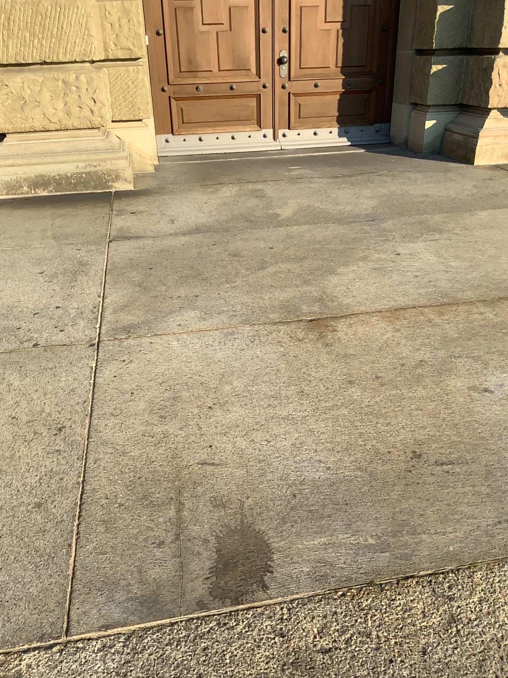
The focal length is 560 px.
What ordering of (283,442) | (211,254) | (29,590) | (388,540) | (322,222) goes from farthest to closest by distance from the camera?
(322,222) → (211,254) → (283,442) → (388,540) → (29,590)

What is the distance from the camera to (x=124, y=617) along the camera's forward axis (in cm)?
123

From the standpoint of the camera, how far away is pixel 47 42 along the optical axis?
4.39 m

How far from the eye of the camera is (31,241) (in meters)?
3.62

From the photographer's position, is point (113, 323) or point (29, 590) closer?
point (29, 590)

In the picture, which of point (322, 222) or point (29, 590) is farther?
point (322, 222)

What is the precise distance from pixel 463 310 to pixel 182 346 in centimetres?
130

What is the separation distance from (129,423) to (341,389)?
0.76 m

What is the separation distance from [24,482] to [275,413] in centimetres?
81

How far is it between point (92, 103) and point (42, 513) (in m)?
4.00

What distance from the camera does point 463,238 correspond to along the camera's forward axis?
349cm

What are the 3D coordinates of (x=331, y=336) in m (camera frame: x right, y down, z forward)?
(0.33, 0.02, 2.41)

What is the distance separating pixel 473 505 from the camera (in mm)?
1515

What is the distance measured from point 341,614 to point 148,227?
3.00m

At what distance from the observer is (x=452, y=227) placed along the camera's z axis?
371cm

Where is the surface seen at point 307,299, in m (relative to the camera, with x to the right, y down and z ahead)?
(0.26, -0.16, 2.74)

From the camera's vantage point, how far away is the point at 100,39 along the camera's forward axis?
14.7ft

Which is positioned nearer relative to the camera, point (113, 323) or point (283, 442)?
point (283, 442)

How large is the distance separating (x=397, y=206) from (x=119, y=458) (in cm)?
327

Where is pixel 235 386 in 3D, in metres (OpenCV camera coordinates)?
(-0.06, 0.20, 2.07)

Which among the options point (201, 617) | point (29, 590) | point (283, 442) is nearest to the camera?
point (201, 617)

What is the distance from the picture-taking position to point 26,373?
2188 millimetres

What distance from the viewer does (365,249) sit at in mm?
3361
